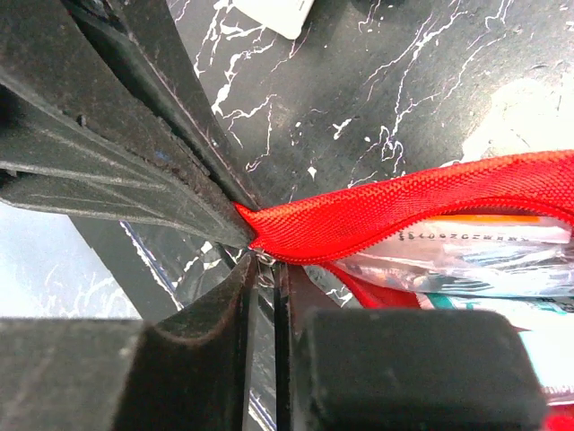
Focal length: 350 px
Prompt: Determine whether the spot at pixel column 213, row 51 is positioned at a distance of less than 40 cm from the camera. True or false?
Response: True

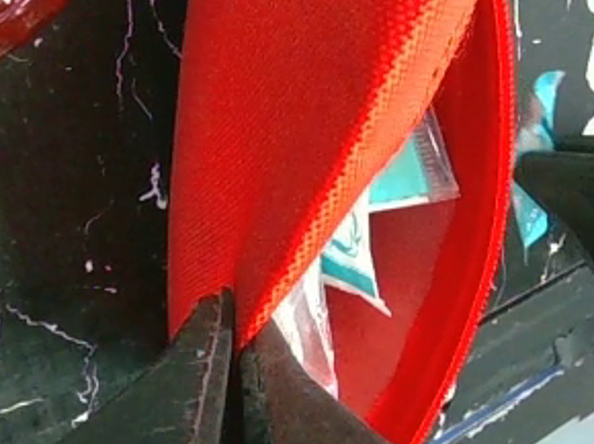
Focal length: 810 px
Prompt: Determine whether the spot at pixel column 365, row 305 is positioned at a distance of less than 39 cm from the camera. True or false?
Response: True

